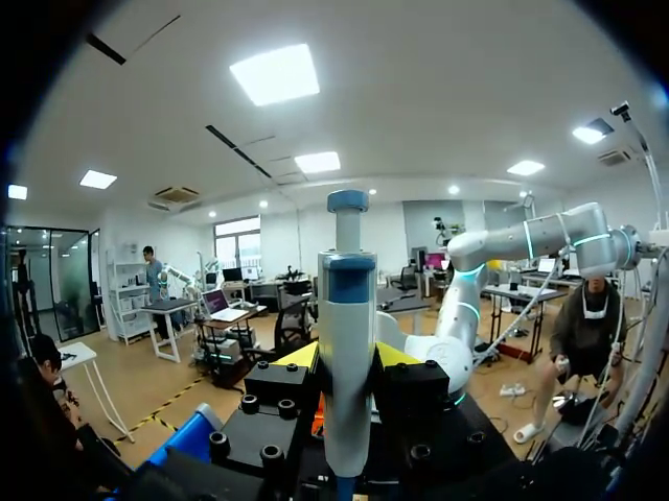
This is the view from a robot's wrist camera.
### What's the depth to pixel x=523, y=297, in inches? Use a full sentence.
Pixel x=523, y=297 lies at roughly 61.8in from the camera.

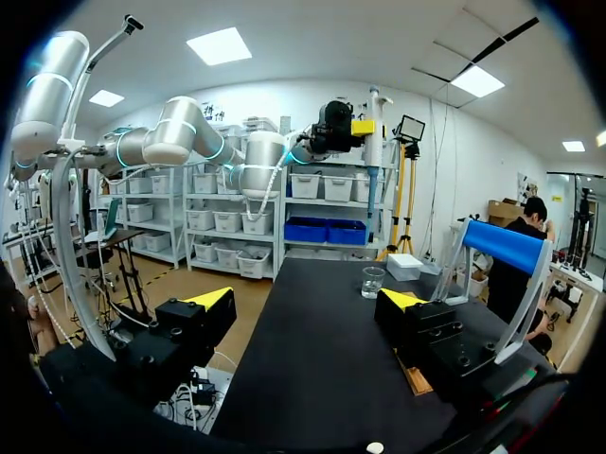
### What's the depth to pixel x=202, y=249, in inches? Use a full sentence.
Pixel x=202, y=249 lies at roughly 85.5in from the camera.

